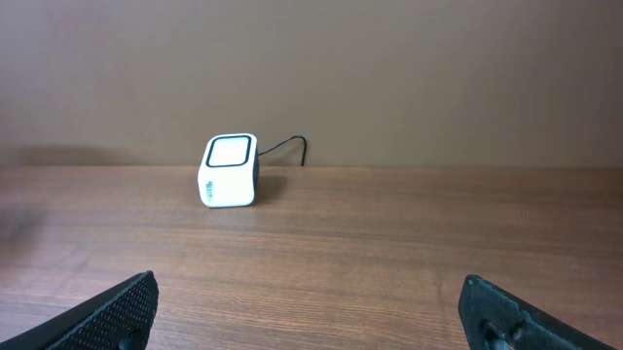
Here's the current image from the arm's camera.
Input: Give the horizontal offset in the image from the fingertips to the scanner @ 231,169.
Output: 125 mm left
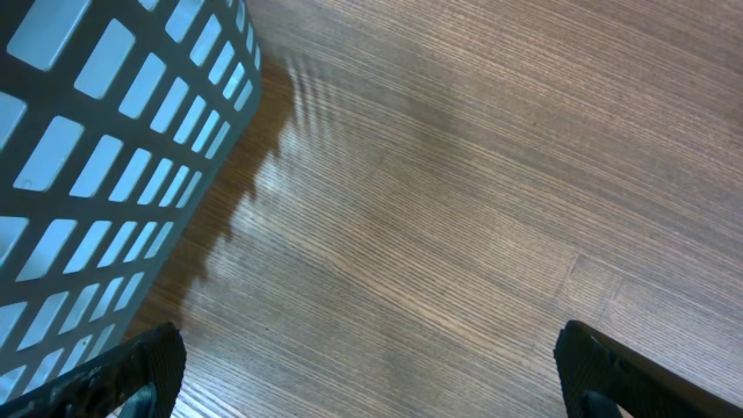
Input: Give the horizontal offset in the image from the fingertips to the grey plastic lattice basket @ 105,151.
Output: 103 mm left
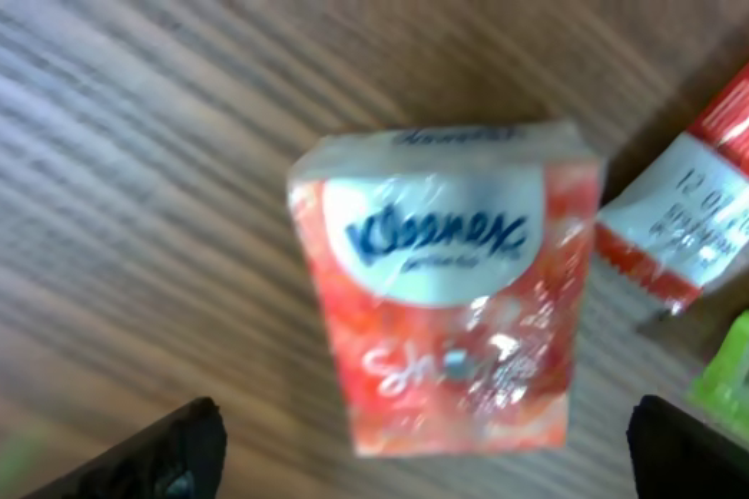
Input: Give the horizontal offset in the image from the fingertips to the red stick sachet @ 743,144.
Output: 63 mm right
